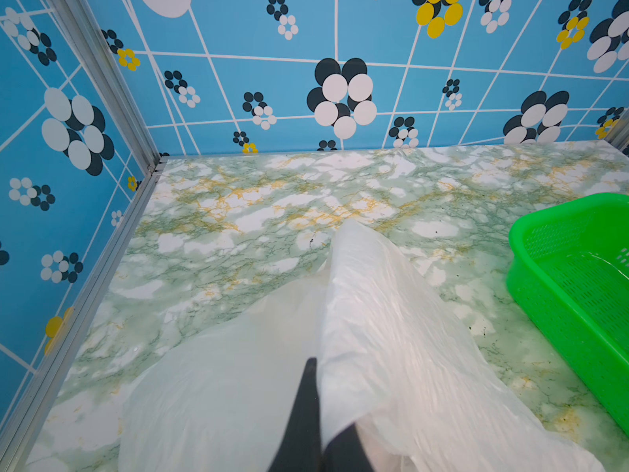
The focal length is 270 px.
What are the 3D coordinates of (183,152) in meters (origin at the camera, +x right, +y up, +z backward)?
(-0.319, 0.193, -0.642)

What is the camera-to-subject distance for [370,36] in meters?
0.49

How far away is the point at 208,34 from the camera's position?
0.47 meters

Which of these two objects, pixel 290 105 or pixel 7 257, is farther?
pixel 290 105

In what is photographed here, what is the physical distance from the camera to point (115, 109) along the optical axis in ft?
1.74

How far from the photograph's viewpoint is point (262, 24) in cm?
47.0

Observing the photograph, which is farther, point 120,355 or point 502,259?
point 502,259

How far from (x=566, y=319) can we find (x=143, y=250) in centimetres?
60.9

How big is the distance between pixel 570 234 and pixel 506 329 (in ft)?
0.63

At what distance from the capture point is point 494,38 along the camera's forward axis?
0.51 metres

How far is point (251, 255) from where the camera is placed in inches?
17.74

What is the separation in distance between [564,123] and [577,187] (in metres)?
0.21

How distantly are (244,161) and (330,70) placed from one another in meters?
0.26

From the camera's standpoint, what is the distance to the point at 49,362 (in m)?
0.38

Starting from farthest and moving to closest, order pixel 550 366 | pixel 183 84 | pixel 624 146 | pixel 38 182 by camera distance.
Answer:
pixel 624 146 > pixel 183 84 > pixel 38 182 > pixel 550 366

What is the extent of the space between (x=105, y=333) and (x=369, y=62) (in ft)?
2.06

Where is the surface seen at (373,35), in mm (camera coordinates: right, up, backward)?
(115, 365, -494)

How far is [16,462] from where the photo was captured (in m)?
0.30

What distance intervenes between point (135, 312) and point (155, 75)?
0.43 meters

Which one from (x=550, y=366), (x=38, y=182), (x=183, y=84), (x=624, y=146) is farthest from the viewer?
(x=624, y=146)

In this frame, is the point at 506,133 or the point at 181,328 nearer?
the point at 181,328

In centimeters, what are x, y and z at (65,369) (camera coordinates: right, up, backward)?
(-31.5, -15.6, -35.2)

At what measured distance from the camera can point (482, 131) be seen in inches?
25.68
